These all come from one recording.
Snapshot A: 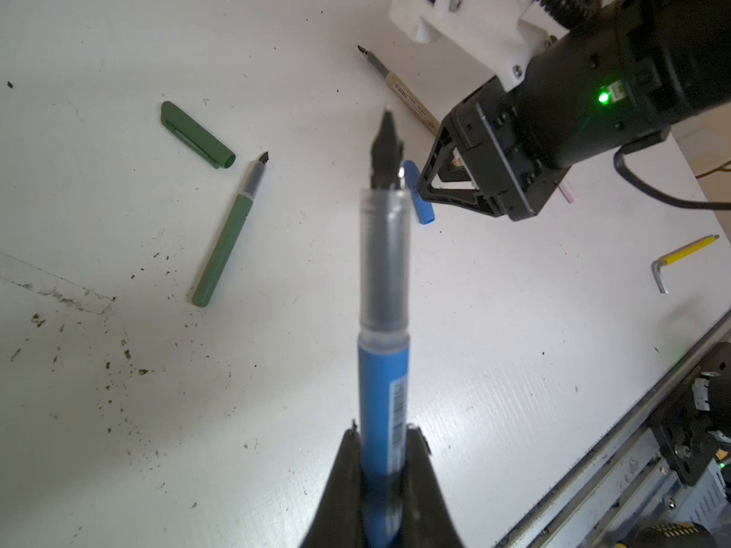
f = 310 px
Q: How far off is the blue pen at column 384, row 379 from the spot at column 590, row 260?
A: 38.1 centimetres
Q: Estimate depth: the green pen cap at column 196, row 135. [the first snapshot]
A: 23.2 centimetres
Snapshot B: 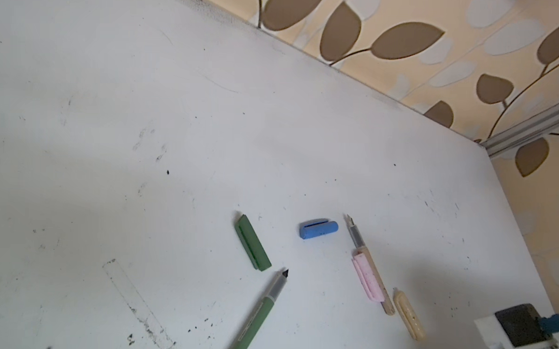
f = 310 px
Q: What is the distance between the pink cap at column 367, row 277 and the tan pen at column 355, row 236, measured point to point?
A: 5.0 centimetres
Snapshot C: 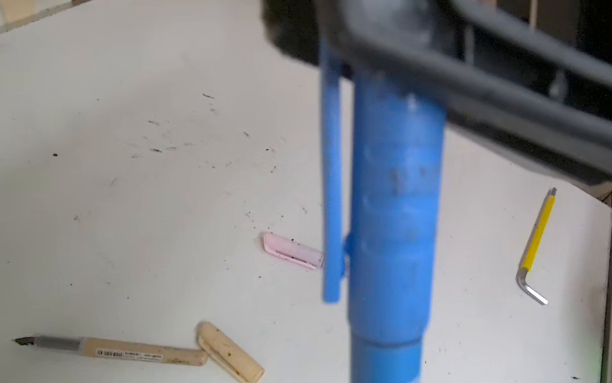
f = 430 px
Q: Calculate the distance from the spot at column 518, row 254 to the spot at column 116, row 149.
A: 43.1 centimetres
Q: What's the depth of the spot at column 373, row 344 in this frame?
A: 6.0 centimetres
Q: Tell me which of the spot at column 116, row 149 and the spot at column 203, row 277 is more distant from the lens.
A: the spot at column 116, row 149
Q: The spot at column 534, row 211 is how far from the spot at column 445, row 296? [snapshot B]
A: 46.2 centimetres
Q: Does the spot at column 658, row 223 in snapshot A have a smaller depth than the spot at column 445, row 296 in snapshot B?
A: yep
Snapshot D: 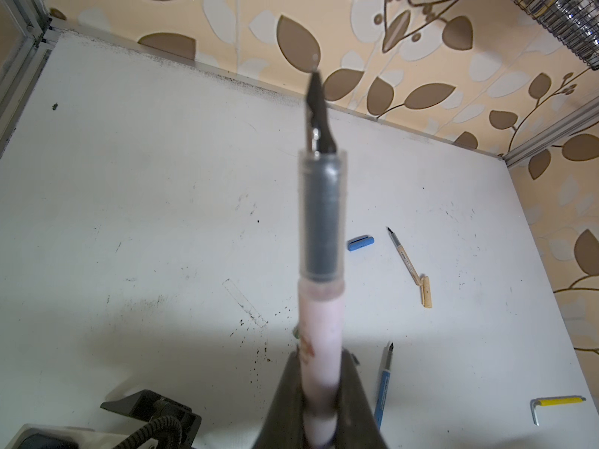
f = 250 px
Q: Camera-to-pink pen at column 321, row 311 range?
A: 6.2 centimetres
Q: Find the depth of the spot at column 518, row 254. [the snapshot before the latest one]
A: 45.3 centimetres
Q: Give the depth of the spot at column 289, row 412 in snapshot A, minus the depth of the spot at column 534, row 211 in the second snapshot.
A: -60.8 centimetres
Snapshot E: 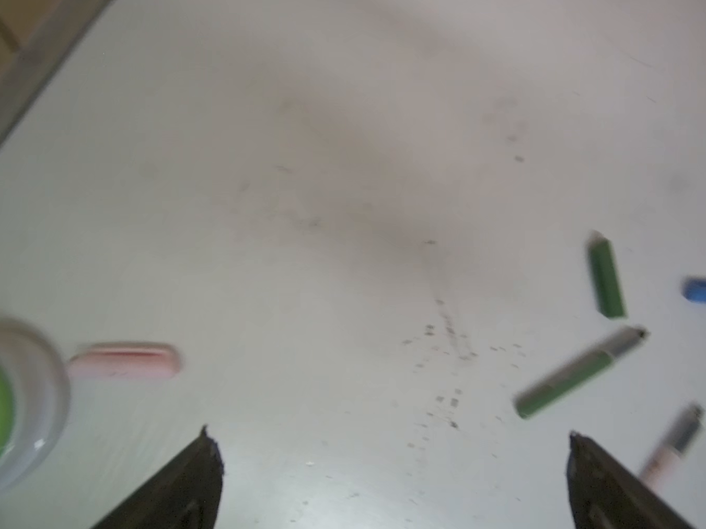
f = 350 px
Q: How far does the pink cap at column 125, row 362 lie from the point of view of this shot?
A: 24.0 centimetres
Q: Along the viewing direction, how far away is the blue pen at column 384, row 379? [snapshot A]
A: 6.4 centimetres
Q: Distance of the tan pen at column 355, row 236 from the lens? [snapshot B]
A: 43.2 centimetres
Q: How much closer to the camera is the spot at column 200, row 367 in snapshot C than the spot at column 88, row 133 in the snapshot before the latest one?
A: 7.1 centimetres
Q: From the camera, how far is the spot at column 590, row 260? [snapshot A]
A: 34.2 centimetres
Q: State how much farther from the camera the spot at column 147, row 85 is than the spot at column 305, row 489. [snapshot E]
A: 3.9 centimetres
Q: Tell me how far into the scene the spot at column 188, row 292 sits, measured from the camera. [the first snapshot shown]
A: 21.5 centimetres
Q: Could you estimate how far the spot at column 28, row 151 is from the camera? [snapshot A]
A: 20.8 centimetres
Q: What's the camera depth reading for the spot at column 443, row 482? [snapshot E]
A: 23.2 centimetres
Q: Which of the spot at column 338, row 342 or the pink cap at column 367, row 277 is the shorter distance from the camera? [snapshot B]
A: the spot at column 338, row 342
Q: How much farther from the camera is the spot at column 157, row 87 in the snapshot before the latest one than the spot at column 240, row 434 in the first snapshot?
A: 25.8 centimetres
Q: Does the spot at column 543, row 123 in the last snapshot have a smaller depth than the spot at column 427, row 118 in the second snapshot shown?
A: yep
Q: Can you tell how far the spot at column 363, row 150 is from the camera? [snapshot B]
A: 54.5 centimetres
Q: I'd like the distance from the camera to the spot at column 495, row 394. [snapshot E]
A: 24.1 centimetres
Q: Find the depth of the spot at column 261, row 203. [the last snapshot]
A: 25.9 centimetres
